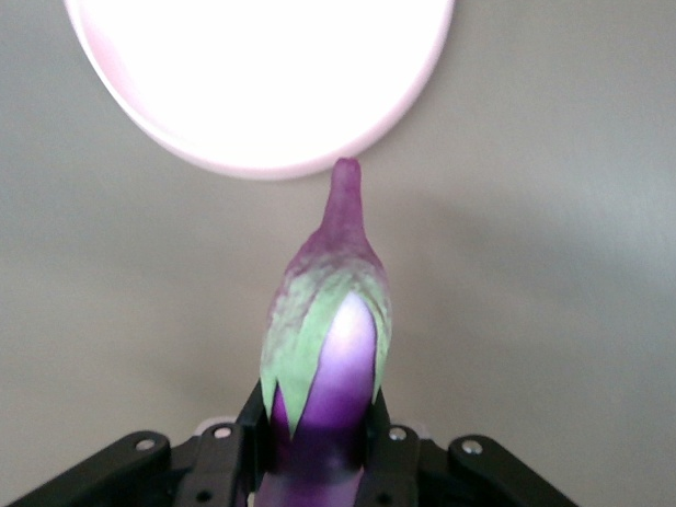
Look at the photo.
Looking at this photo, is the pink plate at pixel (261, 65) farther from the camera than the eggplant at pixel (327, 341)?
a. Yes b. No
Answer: a
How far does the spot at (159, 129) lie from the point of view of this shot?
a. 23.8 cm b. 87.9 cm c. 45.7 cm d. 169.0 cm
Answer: a
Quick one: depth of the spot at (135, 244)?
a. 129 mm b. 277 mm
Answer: b
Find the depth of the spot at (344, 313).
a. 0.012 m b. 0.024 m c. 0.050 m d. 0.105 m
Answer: d
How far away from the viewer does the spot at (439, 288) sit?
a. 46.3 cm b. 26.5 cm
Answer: b
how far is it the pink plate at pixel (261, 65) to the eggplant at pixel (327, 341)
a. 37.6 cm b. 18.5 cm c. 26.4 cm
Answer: b
